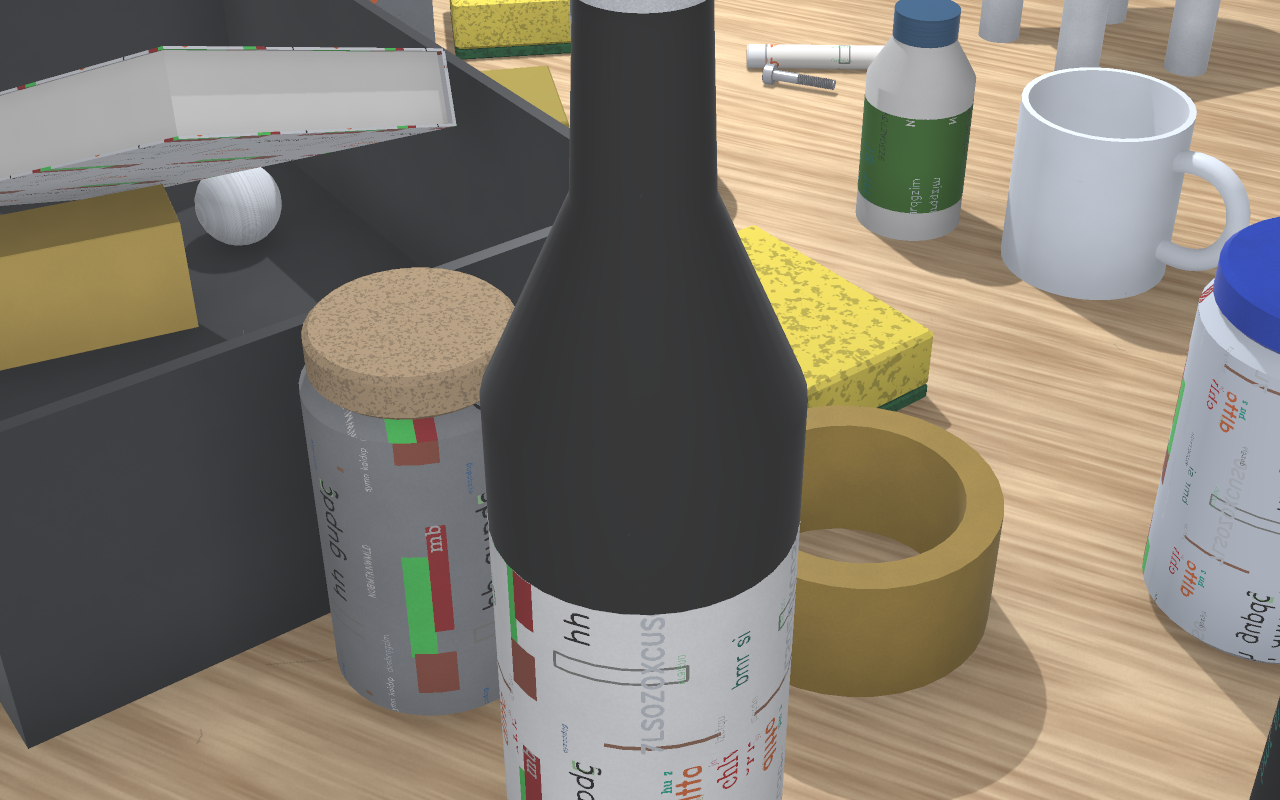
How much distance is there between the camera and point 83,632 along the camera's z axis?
1.801 ft

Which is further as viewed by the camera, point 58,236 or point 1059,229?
point 1059,229

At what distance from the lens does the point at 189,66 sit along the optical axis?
1.874 feet

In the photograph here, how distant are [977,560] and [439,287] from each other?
0.195m

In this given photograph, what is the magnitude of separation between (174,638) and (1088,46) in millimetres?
604

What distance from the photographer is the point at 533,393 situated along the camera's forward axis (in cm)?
37.3

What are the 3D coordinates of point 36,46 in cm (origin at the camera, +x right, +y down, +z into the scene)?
(-29.4, -17.2, 83.9)

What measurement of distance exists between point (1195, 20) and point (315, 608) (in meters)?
0.619

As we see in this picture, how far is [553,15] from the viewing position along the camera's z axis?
3.240 feet

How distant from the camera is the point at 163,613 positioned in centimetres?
56.5

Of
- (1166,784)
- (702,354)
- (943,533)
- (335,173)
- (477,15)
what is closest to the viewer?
(702,354)

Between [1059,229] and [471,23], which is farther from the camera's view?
[471,23]

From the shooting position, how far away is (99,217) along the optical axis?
731 millimetres

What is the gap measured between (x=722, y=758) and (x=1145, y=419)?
1.141ft

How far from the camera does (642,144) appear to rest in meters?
0.346

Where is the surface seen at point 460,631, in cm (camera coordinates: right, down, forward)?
(-5.7, 7.3, 54.3)

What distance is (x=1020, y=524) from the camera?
650 millimetres
